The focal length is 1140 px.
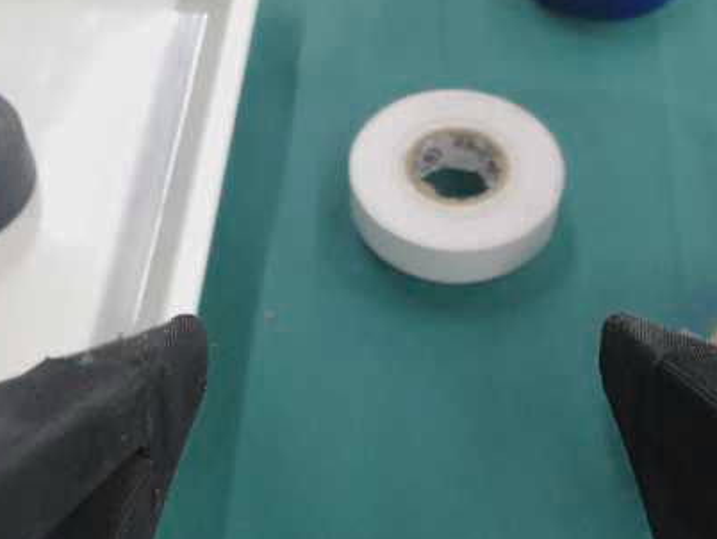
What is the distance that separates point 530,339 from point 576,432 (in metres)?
0.04

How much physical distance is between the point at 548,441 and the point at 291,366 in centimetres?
8.7

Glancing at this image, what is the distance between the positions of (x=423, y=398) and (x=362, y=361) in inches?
0.96

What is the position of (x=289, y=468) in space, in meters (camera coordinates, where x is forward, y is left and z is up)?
(0.352, 0.021, -0.062)

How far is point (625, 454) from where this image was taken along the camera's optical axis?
355 mm

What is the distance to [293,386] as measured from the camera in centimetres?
36.9

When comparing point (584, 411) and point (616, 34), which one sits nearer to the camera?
point (584, 411)

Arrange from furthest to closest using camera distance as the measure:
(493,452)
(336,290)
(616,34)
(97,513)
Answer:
(616,34) > (336,290) > (493,452) > (97,513)

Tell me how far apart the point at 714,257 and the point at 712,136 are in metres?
0.06

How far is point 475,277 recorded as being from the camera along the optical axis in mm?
390

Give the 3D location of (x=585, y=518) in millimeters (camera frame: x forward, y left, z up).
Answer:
(342, -69, -76)

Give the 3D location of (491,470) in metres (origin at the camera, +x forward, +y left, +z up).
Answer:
(0.352, -0.041, -0.063)

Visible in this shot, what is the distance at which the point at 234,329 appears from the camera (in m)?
0.38

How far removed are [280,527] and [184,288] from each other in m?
0.08

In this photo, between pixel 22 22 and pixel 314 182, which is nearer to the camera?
pixel 314 182

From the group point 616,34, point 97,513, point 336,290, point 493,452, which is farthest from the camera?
point 616,34

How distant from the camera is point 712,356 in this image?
0.445 feet

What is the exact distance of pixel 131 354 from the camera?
5.51 inches

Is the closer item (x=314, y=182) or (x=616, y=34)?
(x=314, y=182)

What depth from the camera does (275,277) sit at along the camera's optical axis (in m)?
0.40

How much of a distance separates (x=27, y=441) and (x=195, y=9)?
39.0 cm

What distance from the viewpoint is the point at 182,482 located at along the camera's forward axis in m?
0.35

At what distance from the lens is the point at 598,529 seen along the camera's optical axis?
340 mm
